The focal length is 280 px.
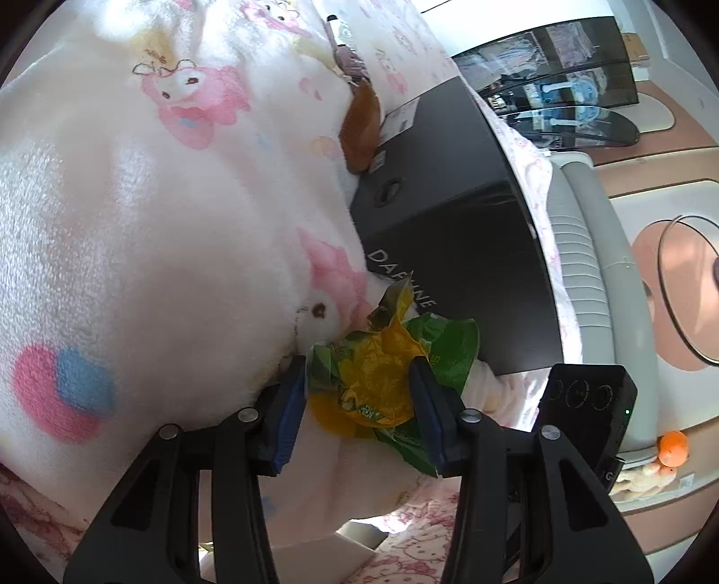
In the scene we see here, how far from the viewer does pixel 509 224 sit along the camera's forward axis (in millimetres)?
128

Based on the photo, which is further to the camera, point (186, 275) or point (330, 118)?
point (330, 118)

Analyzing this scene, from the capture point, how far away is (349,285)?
0.135m

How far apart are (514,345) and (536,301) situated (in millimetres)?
86

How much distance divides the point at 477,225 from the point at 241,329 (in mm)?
123

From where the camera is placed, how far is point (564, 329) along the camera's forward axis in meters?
0.534

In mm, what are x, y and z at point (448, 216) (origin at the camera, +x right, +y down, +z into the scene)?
(47, -40, 134)

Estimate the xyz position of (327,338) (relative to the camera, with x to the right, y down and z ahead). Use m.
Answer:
(-0.013, 0.020, 0.121)

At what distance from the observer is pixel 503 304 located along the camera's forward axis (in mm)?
190

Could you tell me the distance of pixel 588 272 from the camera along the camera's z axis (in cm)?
80.7

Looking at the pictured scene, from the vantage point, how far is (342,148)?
0.188m

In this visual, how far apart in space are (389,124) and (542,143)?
2266 mm

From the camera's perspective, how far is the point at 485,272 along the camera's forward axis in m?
0.165

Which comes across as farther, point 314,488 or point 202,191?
point 314,488

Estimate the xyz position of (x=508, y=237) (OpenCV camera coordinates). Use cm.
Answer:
(8.4, -3.1, 13.6)

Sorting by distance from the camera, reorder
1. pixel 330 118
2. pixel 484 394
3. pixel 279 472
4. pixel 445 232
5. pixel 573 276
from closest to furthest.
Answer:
pixel 279 472 → pixel 445 232 → pixel 330 118 → pixel 484 394 → pixel 573 276

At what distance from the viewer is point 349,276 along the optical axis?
0.138m

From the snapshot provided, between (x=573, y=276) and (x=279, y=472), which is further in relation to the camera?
(x=573, y=276)

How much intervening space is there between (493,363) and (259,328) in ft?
0.951

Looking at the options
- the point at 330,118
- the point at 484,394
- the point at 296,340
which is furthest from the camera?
the point at 484,394

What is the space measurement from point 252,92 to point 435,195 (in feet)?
0.397

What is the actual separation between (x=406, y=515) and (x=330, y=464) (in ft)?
1.325

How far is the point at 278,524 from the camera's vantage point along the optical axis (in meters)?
0.105
